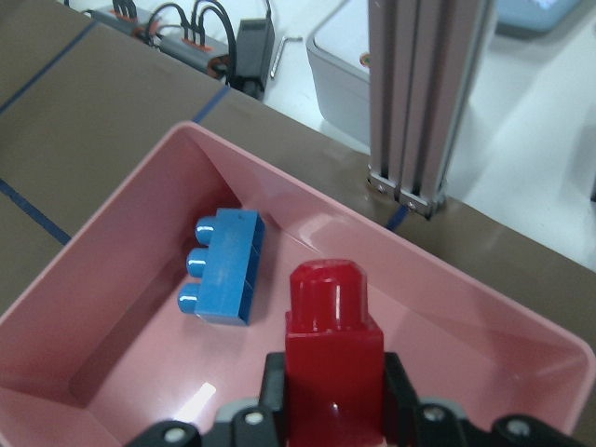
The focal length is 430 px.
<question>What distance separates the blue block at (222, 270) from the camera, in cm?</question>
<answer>About 36.0 cm.</answer>
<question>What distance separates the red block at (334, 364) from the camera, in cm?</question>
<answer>About 12.9 cm.</answer>
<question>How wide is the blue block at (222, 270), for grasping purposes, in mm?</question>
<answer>About 61 mm.</answer>
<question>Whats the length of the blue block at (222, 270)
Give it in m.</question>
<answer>About 0.099 m.</answer>
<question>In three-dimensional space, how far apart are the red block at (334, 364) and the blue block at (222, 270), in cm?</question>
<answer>About 24.3 cm.</answer>
